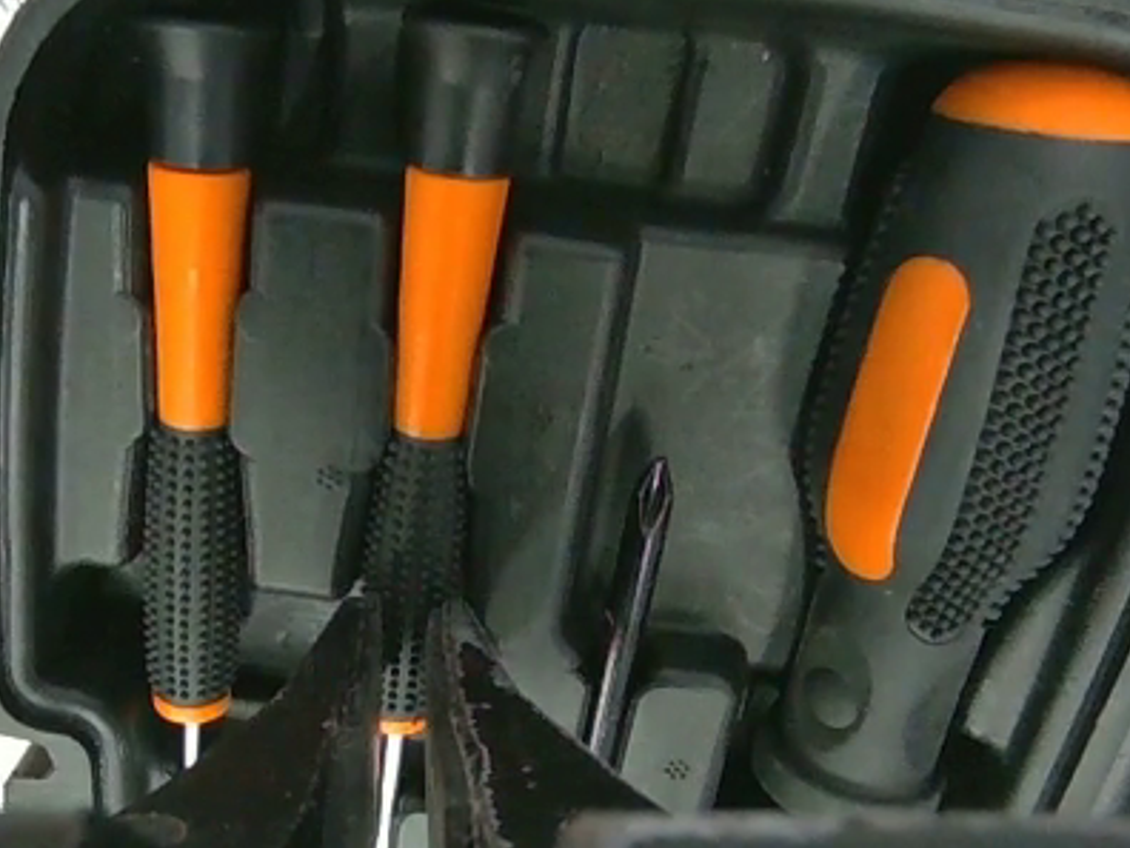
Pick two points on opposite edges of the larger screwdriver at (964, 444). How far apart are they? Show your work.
True size ~ 3.2 cm
Opposite edges: (814, 400), (1096, 483)
Size in pixels = sqrt((1096 - 814)**2 + (483 - 400)**2) = 294 px
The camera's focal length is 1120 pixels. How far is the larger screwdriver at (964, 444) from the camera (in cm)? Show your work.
Distance from the camera = focal length * true size / size in pixels = 1120 * 3.2 / 294 = 12.2 cm
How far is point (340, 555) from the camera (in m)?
0.15
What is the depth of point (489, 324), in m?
0.13
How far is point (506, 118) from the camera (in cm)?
12.0
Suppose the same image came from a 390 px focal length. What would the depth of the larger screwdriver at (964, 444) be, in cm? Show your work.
Distance from the camera = focal length * true size / size in pixels = 390 * 3.2 / 294 = 4.2 cm
